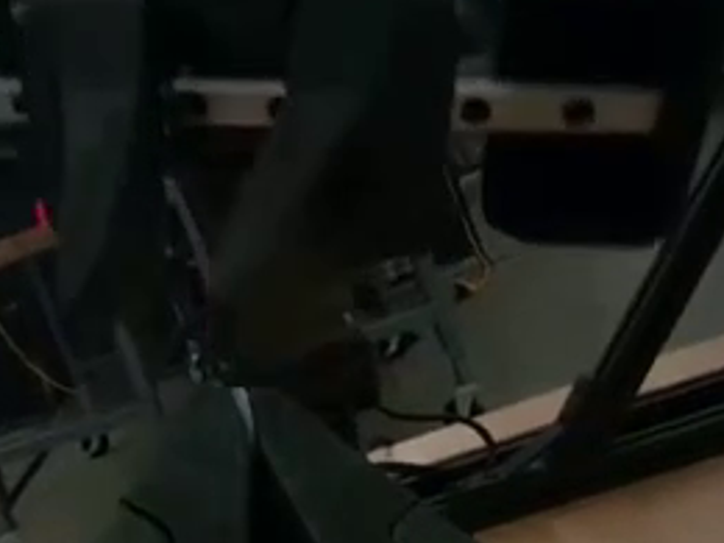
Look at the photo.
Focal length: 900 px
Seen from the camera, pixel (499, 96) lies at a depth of 194 millimeters.
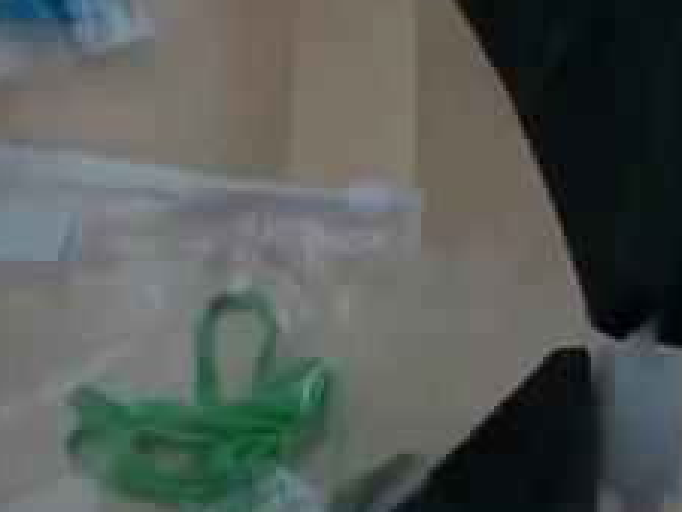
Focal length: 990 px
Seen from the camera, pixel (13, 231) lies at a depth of 325 millimeters.
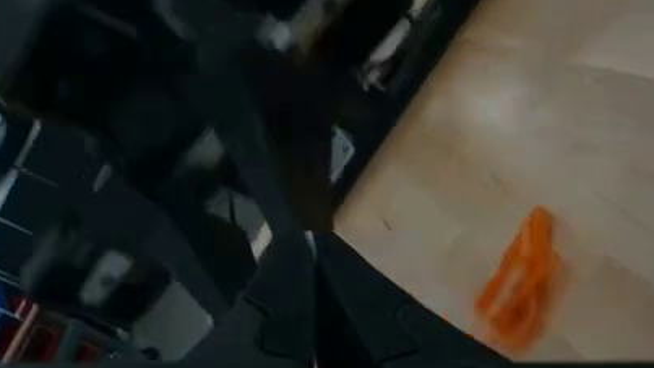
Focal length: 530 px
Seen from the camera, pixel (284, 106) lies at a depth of 171 millimeters.
